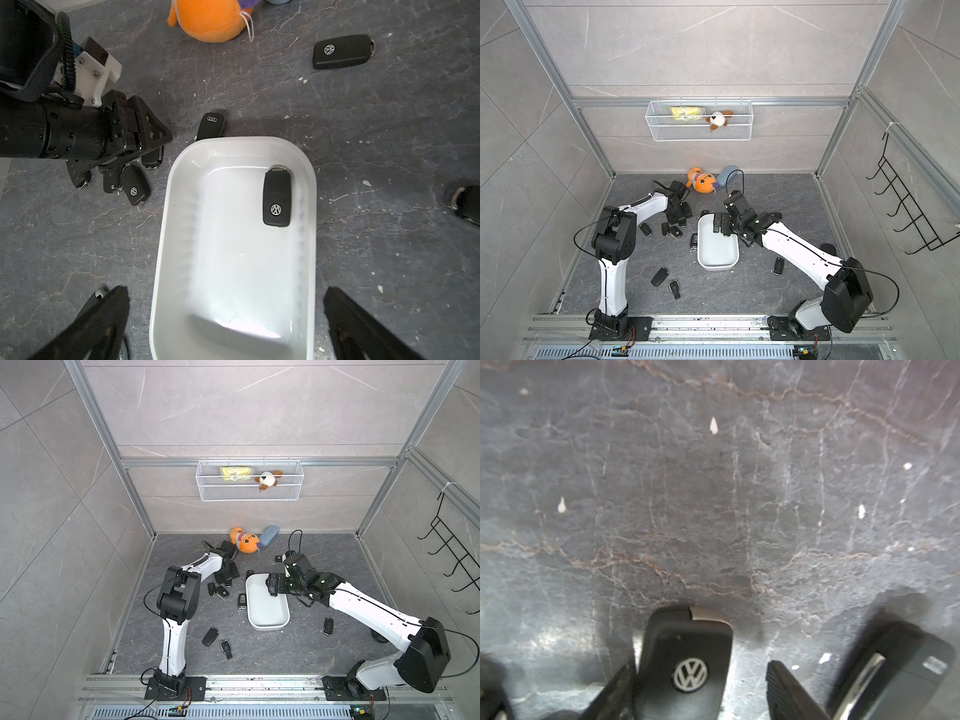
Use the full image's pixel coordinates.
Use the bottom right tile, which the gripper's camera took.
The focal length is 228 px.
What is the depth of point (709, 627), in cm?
8.2
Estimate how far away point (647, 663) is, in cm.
7.9
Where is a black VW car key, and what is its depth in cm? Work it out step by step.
Location: (686, 686)
Edges: (636, 678), (722, 693)
Size in the image = √((722 − 636)² + (693 − 678)²) = 87 px
Actual size ≈ 3.3 cm
Distance = focal length × actual size ÷ size in the image = 228 × 3.3 ÷ 87 = 8.6 cm
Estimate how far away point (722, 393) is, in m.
0.08
